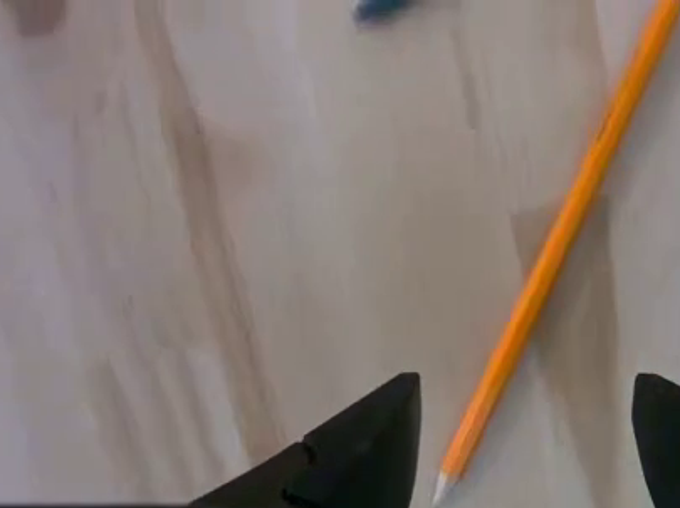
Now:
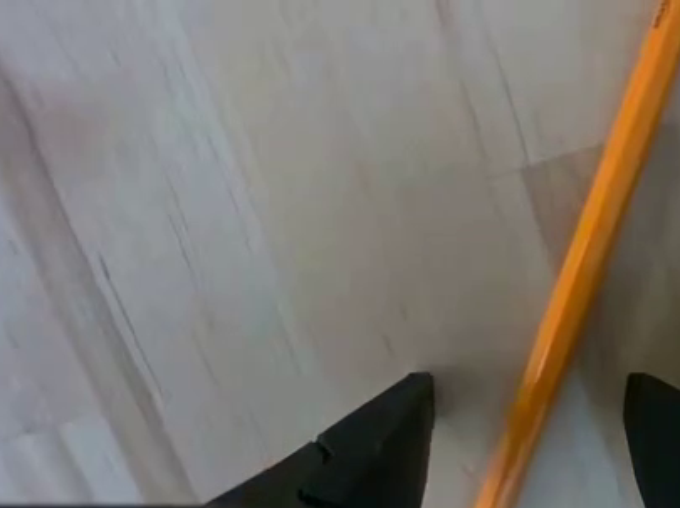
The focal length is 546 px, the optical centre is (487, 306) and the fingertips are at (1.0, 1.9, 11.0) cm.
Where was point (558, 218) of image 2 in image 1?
[528, 248]
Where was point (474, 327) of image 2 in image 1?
[469, 310]
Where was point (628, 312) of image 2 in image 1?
[566, 313]
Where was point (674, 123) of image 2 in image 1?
[604, 196]
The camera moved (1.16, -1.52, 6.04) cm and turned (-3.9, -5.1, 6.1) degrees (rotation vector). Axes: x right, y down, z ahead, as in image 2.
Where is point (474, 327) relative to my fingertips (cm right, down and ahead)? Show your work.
Match in image 1: (469, 310)
Lens distortion: small
Without the rotation = (469, 310) rotated by (3.9, 5.1, -6.1) degrees = (516, 272)
Parallax in y = 272 − 327 = -55 px
Pixels from centre = 272 − 306 = -34 px
Depth = (focal length × move down − pixels from centre × move ahead) / parallax = (546 × (-1.52) − (-34) × 6.04) / (-55) = (-829.92 − (-205.36)) / (-55) = -624.56 / (-55) = 11.4 cm
Right of the camera = (x − centre x) × depth / focal length = (474 − 487) × 11.4 / 546 = -0.3 cm
Down from the camera = (y − centre y) × depth / focal length = (327 − 306) × 11.4 / 546 = 0.4 cm
From the fingertips = (right, down, depth) − fingertips = (-0.3, 0.4, 11.4) − (1.0, 1.9, 11.0) = (-1.3, -1.5, 0.4) cm
Between the fingers? maybe
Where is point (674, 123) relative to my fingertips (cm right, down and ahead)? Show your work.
Match in image 1: (604, 196)
Lens distortion: small
Without the rotation = (604, 196) rotated by (3.9, 5.1, -6.1) degrees = (643, 139)
Parallax in x = 643 − 674 = -31 px
Pixels from centre = 643 − 487 = 156 px
Depth = (focal length × move right − pixels from centre × move ahead) / parallax = (546 × 1.16 − 156 × 6.04) / (-31) = (633.36 − 942.24) / (-31) = -308.88 / (-31) = 10.0 cm
Right of the camera = (x − centre x) × depth / focal length = (674 − 487) × 10.0 / 546 = 3.4 cm
Down from the camera = (y − centre y) × depth / focal length = (123 − 306) × 10.0 / 546 = -3.4 cm
From the fingertips = (right, down, depth) − fingertips = (3.4, -3.4, 10.0) − (1.0, 1.9, 11.0) = (2.4, -5.3, -1.0) cm
Between the fingers? no
